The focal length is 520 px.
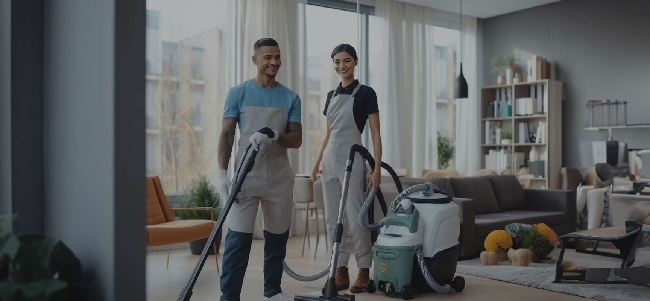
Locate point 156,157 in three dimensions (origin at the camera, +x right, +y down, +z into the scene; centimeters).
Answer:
(-180, 7, 554)

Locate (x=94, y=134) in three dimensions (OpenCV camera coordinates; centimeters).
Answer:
(-68, -5, 153)

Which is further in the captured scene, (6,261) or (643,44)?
(643,44)

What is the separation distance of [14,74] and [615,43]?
688 cm

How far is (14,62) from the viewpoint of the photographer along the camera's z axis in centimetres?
164

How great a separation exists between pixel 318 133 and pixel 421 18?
8.04ft

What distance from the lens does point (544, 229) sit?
14.2 ft

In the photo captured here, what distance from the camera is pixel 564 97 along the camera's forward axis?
725 centimetres

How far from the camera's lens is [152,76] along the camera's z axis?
5.46 m

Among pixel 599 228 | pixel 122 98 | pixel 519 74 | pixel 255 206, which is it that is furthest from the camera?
pixel 519 74

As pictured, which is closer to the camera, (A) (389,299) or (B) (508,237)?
(A) (389,299)

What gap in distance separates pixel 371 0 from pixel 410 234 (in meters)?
4.82

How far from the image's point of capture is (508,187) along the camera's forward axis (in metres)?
5.75

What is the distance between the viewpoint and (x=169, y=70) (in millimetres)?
5602

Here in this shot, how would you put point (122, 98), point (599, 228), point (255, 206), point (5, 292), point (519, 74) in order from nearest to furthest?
point (5, 292) < point (122, 98) < point (255, 206) < point (599, 228) < point (519, 74)

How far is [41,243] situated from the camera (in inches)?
51.9

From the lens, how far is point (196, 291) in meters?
3.51

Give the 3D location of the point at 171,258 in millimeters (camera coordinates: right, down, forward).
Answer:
(-1408, 990, 4762)

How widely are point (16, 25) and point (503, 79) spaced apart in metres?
7.18

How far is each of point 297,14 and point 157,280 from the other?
12.5 feet

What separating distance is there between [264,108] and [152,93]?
3.03m

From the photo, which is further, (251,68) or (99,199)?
(251,68)

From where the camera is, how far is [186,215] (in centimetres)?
504
